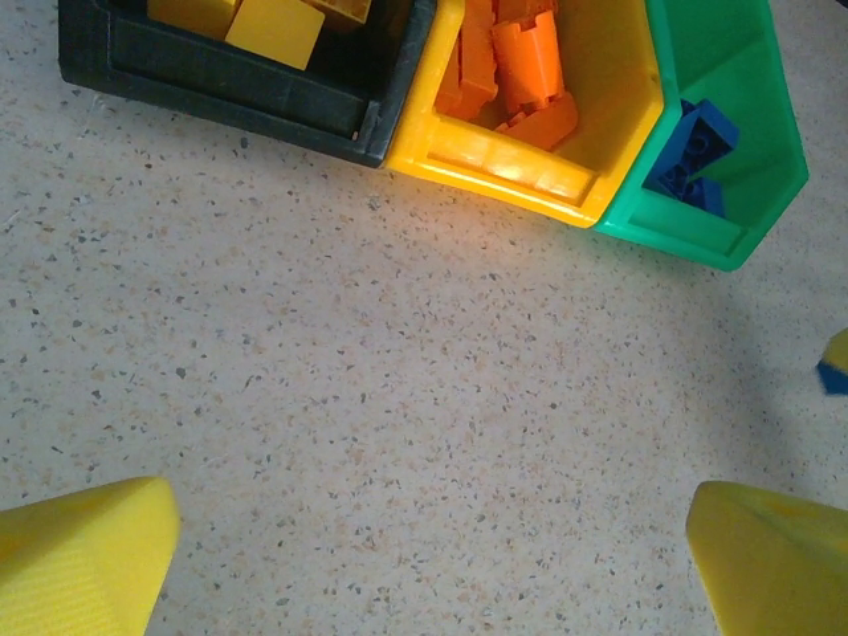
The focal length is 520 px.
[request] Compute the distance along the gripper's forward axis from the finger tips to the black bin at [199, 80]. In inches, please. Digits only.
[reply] 5.5
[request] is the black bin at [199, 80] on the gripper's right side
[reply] Nope
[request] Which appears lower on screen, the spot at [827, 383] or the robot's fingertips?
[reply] The robot's fingertips
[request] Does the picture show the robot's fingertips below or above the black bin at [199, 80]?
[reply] Below
